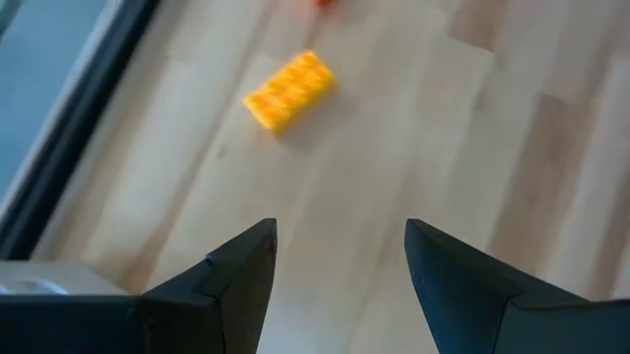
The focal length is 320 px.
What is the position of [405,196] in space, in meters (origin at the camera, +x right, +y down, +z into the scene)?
(0.066, 0.012, 0.241)

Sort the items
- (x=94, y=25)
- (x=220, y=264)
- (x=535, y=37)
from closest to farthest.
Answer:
(x=220, y=264) → (x=535, y=37) → (x=94, y=25)

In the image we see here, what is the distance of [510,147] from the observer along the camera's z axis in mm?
241

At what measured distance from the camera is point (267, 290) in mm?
92

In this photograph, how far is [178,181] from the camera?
0.830ft

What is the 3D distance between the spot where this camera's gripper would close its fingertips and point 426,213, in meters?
0.147

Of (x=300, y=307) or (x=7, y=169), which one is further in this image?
(x=7, y=169)

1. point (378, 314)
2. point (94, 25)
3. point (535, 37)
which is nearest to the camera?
point (378, 314)

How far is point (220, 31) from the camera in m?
0.271

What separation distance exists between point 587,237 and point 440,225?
10.5cm

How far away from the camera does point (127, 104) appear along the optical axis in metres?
0.265

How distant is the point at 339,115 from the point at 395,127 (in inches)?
1.77

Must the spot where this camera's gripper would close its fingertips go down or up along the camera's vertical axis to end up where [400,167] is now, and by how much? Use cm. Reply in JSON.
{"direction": "up", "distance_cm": 2.9}

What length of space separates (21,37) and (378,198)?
0.339m

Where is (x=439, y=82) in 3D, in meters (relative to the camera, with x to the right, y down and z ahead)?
(0.097, -0.078, 0.253)

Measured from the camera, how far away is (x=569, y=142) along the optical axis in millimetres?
239

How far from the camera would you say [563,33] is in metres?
0.253

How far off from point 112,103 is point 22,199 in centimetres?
9.8

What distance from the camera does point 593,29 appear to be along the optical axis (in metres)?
0.252

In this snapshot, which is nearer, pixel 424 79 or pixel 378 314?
pixel 378 314

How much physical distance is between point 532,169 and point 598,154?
0.051 meters

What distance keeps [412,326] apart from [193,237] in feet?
0.578

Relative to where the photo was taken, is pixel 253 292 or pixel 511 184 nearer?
pixel 253 292

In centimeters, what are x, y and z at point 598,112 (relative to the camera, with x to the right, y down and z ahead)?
(21.5, -5.2, 24.1)

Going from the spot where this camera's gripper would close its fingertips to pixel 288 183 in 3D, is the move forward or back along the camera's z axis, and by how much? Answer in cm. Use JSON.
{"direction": "forward", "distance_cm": 13.8}

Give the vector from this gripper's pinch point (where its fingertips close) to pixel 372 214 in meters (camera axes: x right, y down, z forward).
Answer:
(0.031, 0.007, 0.131)

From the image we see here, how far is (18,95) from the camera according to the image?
0.884ft
